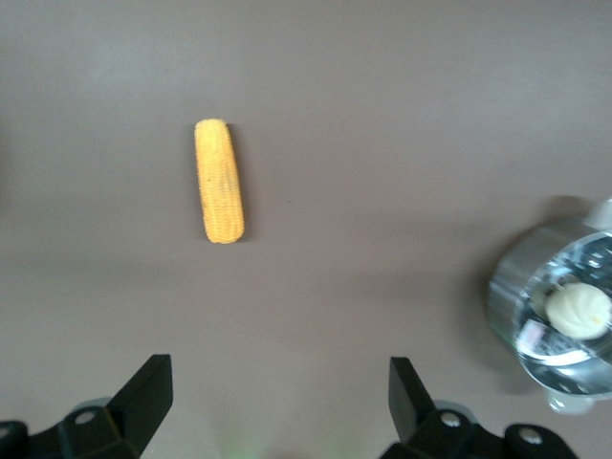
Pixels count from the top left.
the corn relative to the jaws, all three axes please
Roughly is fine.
0.10 metres to the left, 0.11 metres up and 0.30 metres forward

